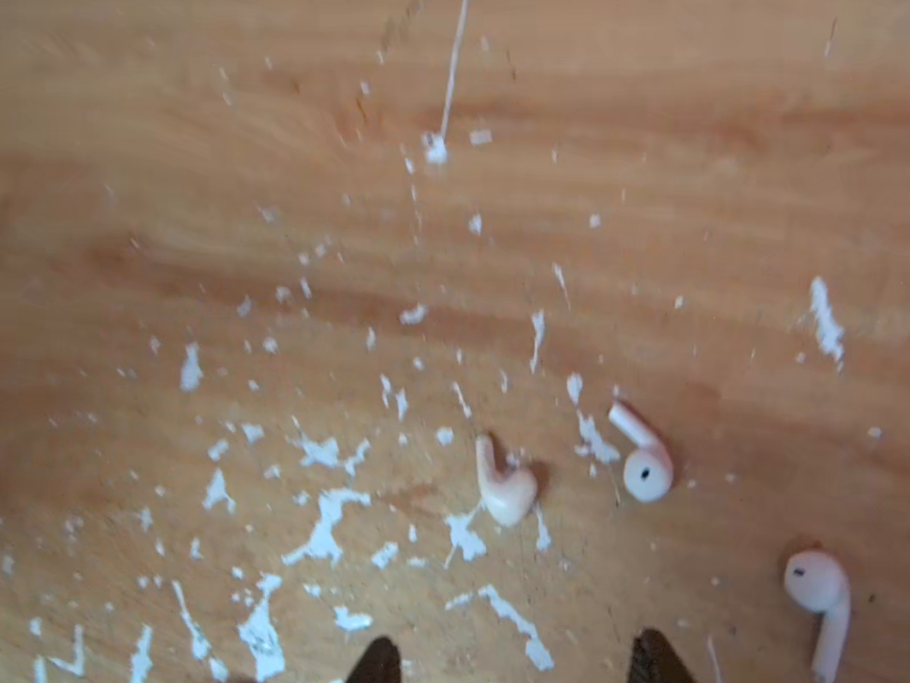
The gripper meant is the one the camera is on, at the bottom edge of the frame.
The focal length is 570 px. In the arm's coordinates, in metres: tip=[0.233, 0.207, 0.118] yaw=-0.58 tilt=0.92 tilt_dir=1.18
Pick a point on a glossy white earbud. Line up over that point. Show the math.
Glossy white earbud: at (506, 487)
Where the gripper would land: (588, 637)
Gap right in the picture ~ -0.025 m
Gap up in the picture ~ 0.043 m
Picture right, in the arm's axes = (cos(yaw), sin(yaw)) = (cos(-0.58), sin(-0.58)) = (0.836, -0.548)
Picture up, in the arm's axes = (-sin(yaw), cos(yaw)) = (0.548, 0.836)
Move = gap right * picture right + gap up * picture up = -0.025 * (0.836, -0.548) + 0.043 * (0.548, 0.836) = (0.003, 0.050) m
New position = tip + move = (0.233, 0.207) + (0.003, 0.050) = (0.236, 0.257) m
Distance to move = sqrt(0.003**2 + 0.050**2) = 0.050 m
Lined up to begin with (within 0.02 m)? 0.050 >= 0.02, so no
